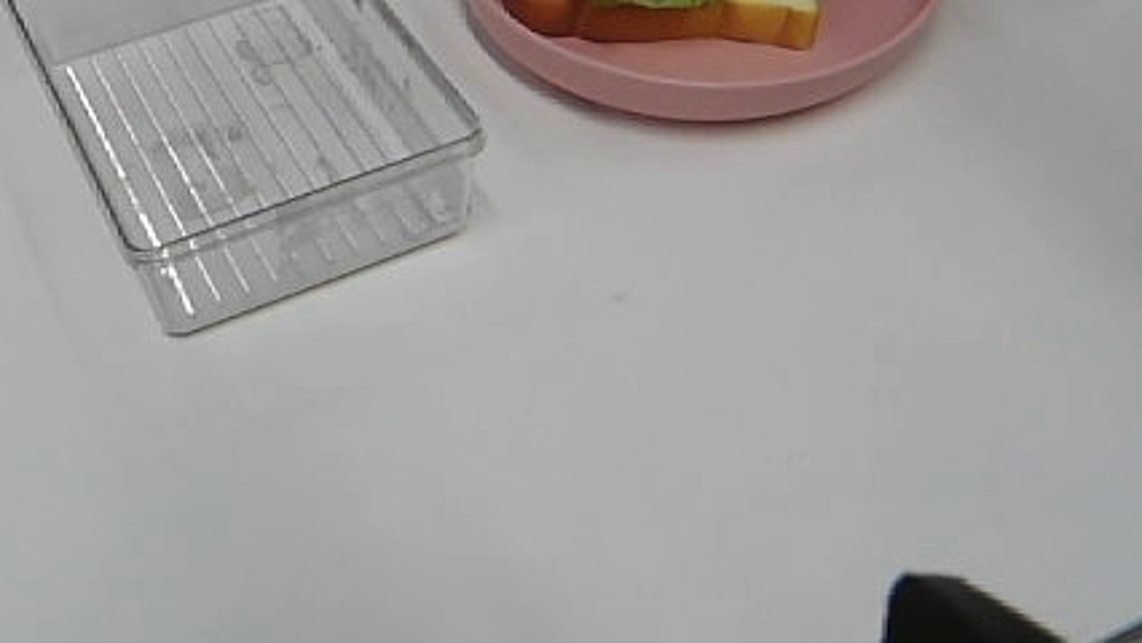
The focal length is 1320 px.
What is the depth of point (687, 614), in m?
0.393
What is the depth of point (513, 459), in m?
0.432
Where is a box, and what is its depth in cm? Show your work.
Pixel: (274, 143)
Endpoints: (86, 165), (396, 17)
Span in pixels = √((396 − 86)² + (165 − 17)²) = 344 px
Actual span ≈ 13.8 cm
Distance from the camera = focal length × actual span / span in pixels = 1320 × 13.8 / 344 = 53.0 cm
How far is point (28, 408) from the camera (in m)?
0.455
